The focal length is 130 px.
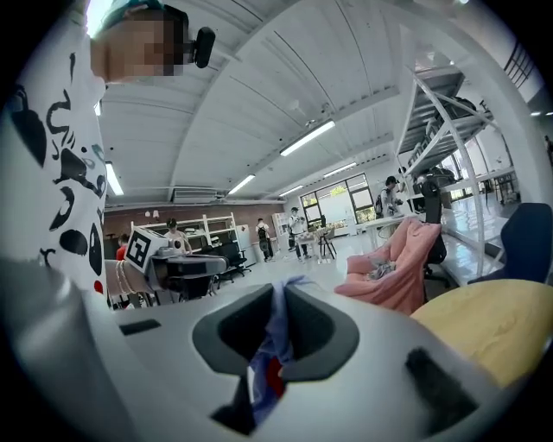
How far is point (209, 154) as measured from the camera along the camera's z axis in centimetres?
237.9

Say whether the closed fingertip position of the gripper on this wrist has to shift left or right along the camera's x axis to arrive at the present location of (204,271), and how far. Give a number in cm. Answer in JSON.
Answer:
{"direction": "left", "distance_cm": 11.8}

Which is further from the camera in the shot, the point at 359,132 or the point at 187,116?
the point at 359,132

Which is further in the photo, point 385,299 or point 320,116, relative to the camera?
point 320,116

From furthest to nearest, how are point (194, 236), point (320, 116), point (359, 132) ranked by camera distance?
point (194, 236), point (359, 132), point (320, 116)

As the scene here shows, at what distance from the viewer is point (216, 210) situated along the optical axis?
14.611ft

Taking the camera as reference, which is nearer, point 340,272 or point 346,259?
point 340,272

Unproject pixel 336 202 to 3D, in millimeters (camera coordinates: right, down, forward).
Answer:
(2326, -660, 4986)

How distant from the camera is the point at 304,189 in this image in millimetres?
5123

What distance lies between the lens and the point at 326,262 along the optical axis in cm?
303.2

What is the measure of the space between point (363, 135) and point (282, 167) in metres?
2.54

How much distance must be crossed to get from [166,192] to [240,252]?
2930 millimetres

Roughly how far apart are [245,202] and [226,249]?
1.96 metres

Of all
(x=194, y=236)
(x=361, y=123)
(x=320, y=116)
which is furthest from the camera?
(x=194, y=236)

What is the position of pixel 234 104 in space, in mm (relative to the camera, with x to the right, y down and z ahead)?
(-643, -1653, 1447)

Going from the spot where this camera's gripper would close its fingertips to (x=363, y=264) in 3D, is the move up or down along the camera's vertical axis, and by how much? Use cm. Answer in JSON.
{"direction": "down", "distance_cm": 36.5}

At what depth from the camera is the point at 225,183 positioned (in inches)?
155.08

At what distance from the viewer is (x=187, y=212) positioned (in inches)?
146.38

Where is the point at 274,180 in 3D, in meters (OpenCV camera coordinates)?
(-0.186, -1.435, 4.786)

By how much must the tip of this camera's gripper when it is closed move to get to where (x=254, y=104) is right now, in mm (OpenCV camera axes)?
(-365, -1763, 1450)

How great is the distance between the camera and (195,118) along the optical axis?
1.30m

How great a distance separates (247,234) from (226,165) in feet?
8.38

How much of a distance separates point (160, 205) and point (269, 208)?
4043mm

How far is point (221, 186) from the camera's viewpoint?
13.298 ft

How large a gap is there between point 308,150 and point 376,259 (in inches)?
124.72

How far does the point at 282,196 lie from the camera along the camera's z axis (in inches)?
203.06

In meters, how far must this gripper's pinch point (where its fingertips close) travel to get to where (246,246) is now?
4.63
